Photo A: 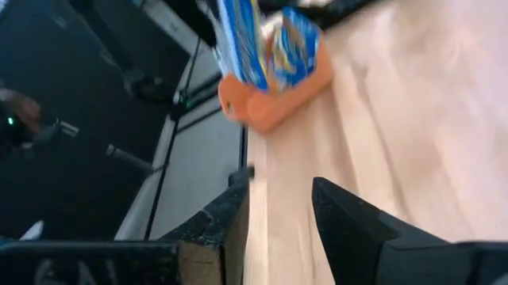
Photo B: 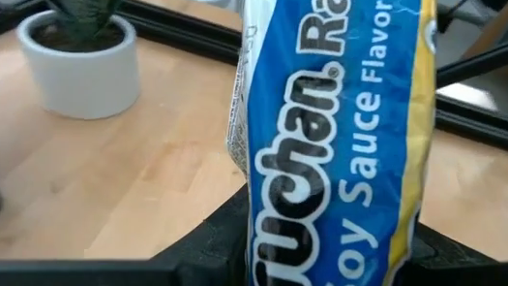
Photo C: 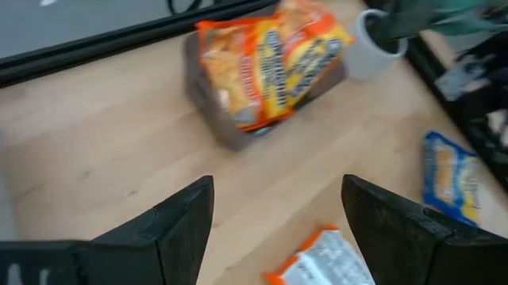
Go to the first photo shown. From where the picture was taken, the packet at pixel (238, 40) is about 27.1 centimeters away.
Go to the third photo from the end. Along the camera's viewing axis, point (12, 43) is 202.9 centimeters out.
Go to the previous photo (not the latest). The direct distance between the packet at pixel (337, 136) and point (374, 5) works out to 2.7 centimeters.
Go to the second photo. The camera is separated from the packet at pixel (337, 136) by 5.7 centimeters.
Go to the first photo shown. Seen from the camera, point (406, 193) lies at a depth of 28.6 centimeters.
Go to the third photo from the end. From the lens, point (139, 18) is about 297.0 centimeters away.
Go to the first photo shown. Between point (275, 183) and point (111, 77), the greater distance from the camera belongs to point (111, 77).
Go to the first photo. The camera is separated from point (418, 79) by 34.2 centimeters.
